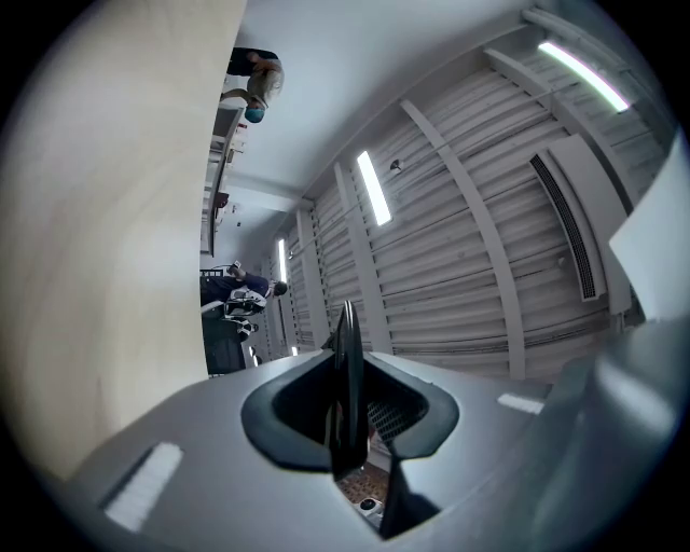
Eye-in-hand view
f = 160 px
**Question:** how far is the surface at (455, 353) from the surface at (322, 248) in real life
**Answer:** approximately 3.30 meters

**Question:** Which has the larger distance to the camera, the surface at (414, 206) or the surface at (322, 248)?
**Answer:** the surface at (322, 248)

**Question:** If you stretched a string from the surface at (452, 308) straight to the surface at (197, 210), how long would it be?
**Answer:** approximately 2.40 meters

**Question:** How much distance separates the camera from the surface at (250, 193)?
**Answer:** approximately 3.11 meters

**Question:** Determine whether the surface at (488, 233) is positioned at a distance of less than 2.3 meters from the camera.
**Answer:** yes

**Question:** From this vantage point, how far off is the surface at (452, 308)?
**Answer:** approximately 1.78 meters

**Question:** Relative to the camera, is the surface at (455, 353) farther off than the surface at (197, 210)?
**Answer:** yes

